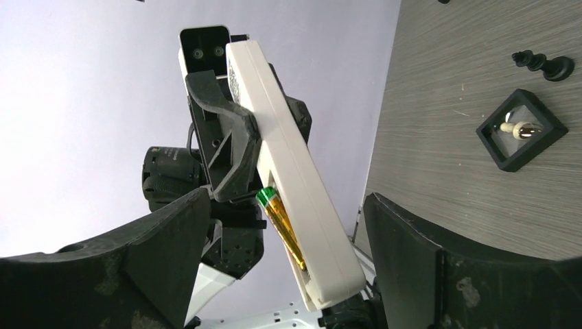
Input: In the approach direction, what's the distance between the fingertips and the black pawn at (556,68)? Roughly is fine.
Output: 19 cm
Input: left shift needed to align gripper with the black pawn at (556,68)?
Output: no
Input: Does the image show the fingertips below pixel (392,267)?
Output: no
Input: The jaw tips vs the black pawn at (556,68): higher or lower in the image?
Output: lower
